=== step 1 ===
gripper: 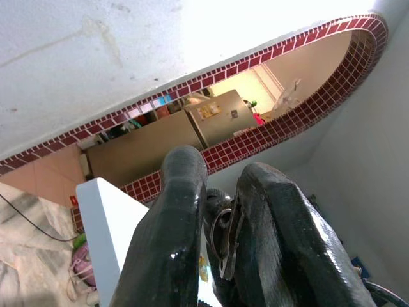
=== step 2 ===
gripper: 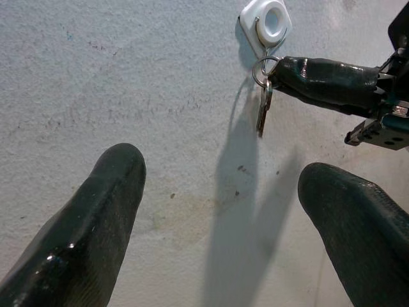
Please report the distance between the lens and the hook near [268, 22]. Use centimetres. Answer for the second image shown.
Around 19.9 cm
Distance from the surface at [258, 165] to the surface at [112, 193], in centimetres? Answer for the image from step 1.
Around 45.4 cm
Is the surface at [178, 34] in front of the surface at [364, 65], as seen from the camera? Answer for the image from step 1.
Yep
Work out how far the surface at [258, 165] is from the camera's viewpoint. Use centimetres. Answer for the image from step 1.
Around 9.1 cm
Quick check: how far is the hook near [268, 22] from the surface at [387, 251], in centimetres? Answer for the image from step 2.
Around 18.7 cm
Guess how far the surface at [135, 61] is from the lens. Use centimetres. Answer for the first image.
Around 81.0 cm
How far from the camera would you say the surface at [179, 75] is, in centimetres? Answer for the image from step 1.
Around 91.9 cm
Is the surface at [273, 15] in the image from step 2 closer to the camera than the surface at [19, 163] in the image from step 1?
Yep
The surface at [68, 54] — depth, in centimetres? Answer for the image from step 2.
Around 14.1 cm
